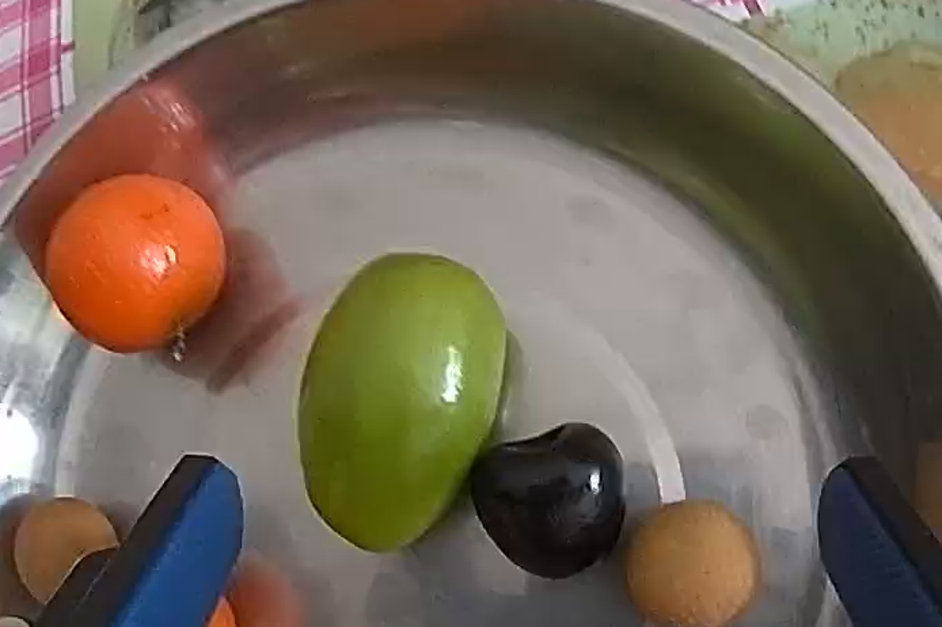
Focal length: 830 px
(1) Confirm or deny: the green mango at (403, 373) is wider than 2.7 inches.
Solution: no
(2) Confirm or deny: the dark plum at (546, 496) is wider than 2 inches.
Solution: no
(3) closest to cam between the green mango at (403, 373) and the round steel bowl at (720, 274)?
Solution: the green mango
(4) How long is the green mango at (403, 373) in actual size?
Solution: ~2.2 inches
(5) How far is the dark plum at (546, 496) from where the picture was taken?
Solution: ~5.6 inches
